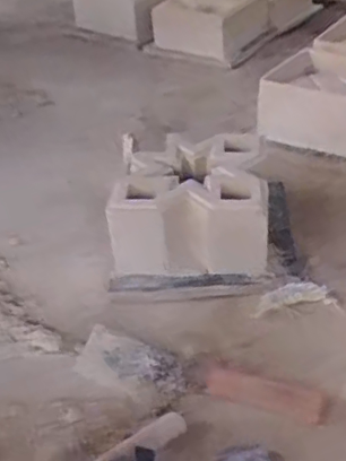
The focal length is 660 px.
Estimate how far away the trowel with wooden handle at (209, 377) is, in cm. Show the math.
Edge pixels: (80, 351), (322, 422)
Physical span ≈ 27.6 cm
Span in the image = sqrt((322 - 80)^2 + (422 - 351)^2) = 252 px
Depth = focal length * physical span / span in the image = 660 * 27.6 / 252 = 72.3 cm
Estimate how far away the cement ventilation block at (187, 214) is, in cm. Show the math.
Edge pixels: (105, 207), (269, 206)
Physical span ≈ 22.9 cm
Span in the image = sqrt((269 - 105)^2 + (207 - 206)^2) = 164 px
Depth = focal length * physical span / span in the image = 660 * 22.9 / 164 = 92.2 cm
